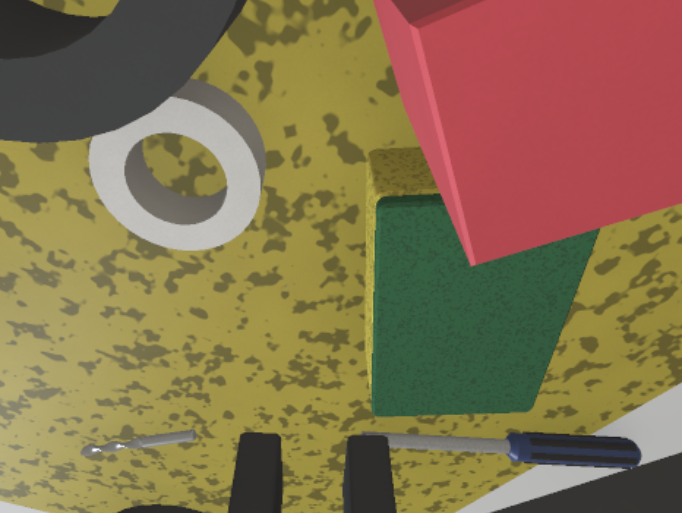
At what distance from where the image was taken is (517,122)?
69 mm

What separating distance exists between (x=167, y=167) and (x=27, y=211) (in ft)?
0.195

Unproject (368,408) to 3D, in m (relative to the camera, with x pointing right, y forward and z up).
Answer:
(0.014, 0.250, -0.082)

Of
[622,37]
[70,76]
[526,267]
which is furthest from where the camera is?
[526,267]

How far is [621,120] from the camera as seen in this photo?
0.069 meters

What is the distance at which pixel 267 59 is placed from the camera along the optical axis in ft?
0.474

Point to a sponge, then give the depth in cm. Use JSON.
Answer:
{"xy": [454, 307], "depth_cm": 15.4}

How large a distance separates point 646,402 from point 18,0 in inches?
12.54

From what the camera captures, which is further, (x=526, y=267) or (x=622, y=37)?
(x=526, y=267)

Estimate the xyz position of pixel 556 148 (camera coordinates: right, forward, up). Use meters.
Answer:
(0.032, 0.071, 0.016)

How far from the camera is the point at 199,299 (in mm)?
200

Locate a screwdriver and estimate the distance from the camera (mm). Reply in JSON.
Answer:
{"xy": [533, 447], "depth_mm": 255}

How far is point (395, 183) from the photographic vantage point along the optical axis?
0.140 metres

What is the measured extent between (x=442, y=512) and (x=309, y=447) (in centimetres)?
12.3

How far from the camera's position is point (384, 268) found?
0.143 metres

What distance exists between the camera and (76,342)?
0.698 feet

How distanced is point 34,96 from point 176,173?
6.5 centimetres

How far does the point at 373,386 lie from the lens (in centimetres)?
17.7

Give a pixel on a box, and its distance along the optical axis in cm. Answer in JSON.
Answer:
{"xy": [586, 69], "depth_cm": 6.5}

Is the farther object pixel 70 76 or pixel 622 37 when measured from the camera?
pixel 70 76
